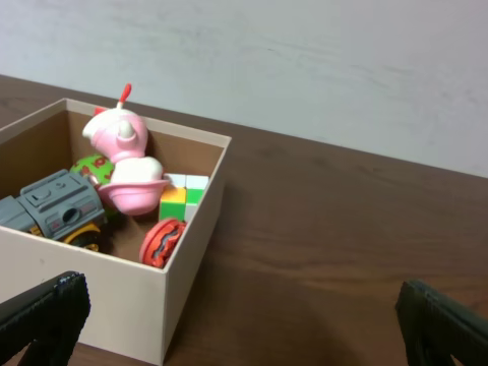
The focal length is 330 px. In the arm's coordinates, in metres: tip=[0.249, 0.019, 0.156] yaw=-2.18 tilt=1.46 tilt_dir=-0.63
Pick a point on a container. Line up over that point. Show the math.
Container: at (39, 253)
Where the gripper would land: below the image
Offset right in the image ≈ -0.108 m
Offset up in the image ≈ 0.077 m
Image right, in the arm's axes = (cos(yaw), sin(yaw)) = (cos(-2.18), sin(-2.18)) = (-0.572, -0.820)
Image up, in the arm's axes = (-sin(yaw), cos(yaw)) = (0.820, -0.572)
Move = offset right × image right + offset up × image up = -0.108 × (-0.572, -0.820) + 0.077 × (0.820, -0.572) = (0.125, 0.045) m
New position = tip + move = (0.249, 0.019) + (0.125, 0.045) = (0.374, 0.064) m
Distance to move = √(0.125² + 0.045²) = 0.133 m
Lined up already (within 0.02 m)? 0.133 ≥ 0.02, so no
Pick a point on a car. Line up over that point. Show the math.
Car: at (55, 206)
Where the gripper would land: below the image
Offset right in the image ≈ -0.131 m
Offset up in the image ≈ 0.138 m
Image right, in the arm's axes = (cos(yaw), sin(yaw)) = (cos(-2.18), sin(-2.18)) = (-0.572, -0.820)
Image up, in the arm's axes = (-sin(yaw), cos(yaw)) = (0.820, -0.572)
Move = offset right × image right + offset up × image up = -0.131 × (-0.572, -0.820) + 0.138 × (0.820, -0.572) = (0.188, 0.028) m
New position = tip + move = (0.249, 0.019) + (0.188, 0.028) = (0.437, 0.047) m
Distance to move = √(0.188² + 0.028²) = 0.190 m
Lined up already (within 0.02 m)? 0.190 ≥ 0.02, so no
